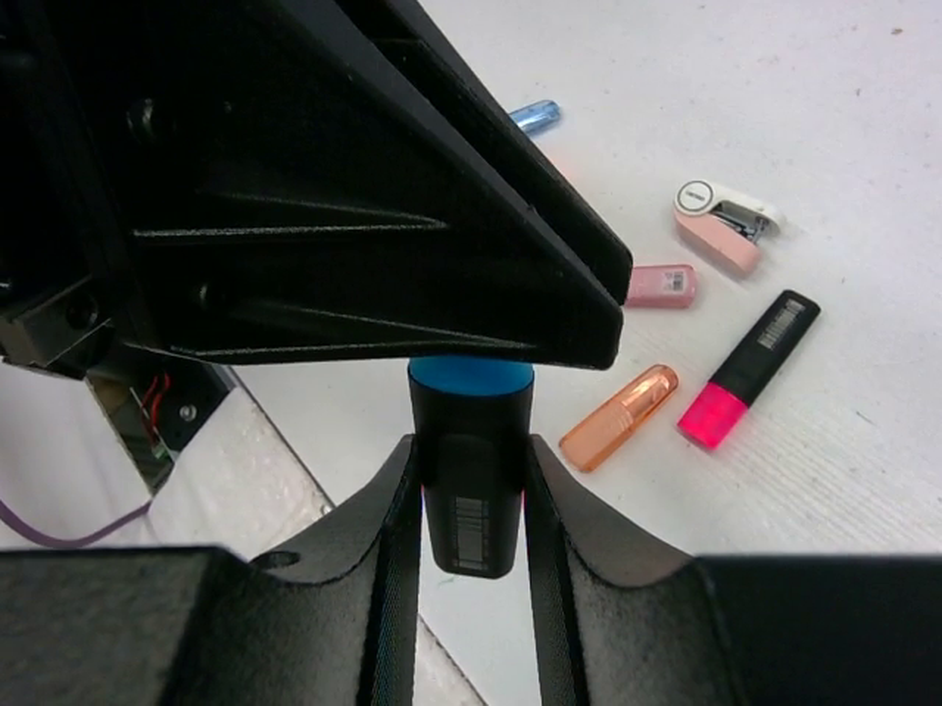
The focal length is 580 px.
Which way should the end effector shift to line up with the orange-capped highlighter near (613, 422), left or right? Right for the orange-capped highlighter near (613, 422).
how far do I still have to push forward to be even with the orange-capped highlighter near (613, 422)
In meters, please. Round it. 0.12m or so.
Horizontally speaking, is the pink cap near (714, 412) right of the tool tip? yes
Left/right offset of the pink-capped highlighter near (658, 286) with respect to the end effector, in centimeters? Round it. It's 11cm to the right.
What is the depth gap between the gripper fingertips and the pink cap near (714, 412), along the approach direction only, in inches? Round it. 4in in the pointing direction.
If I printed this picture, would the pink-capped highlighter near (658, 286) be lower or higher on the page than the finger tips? In the picture, the pink-capped highlighter near (658, 286) appears higher than the finger tips.
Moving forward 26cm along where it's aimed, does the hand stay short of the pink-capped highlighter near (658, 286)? no
